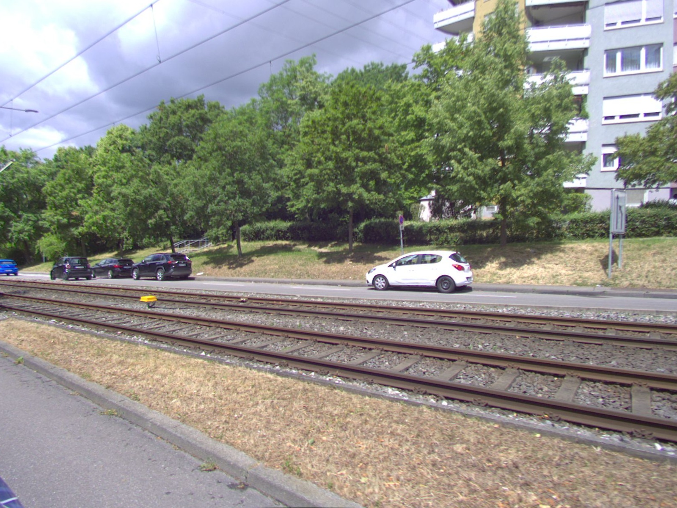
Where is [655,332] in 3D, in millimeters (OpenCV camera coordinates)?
(5391, 1305, 7607)

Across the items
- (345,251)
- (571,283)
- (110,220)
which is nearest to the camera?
(571,283)

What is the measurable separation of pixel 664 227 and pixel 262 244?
2653 centimetres

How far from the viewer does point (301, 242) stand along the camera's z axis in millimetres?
33553

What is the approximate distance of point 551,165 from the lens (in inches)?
700

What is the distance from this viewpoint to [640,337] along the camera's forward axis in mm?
6654

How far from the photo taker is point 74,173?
40797 millimetres

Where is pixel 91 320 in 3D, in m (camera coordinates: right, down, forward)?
(-5.55, 1.45, 9.11)

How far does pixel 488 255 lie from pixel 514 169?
402 cm

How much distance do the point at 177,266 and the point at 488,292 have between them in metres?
17.4

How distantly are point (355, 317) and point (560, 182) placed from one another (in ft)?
38.9

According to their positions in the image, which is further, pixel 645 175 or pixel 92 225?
pixel 92 225

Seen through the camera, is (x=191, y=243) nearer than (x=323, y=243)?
No

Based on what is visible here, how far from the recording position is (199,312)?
11.3m

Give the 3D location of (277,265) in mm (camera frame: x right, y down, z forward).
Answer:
(-3757, 675, 25612)

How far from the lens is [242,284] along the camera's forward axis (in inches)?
825

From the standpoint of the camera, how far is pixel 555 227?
73.9 feet

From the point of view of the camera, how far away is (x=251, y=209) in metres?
27.0

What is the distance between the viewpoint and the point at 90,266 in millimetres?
25408

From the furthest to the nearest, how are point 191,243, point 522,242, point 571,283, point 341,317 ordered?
point 191,243, point 522,242, point 571,283, point 341,317

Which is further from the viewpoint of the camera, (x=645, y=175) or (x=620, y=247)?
(x=645, y=175)

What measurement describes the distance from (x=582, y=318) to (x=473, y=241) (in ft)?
55.4

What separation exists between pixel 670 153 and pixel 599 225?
540 centimetres
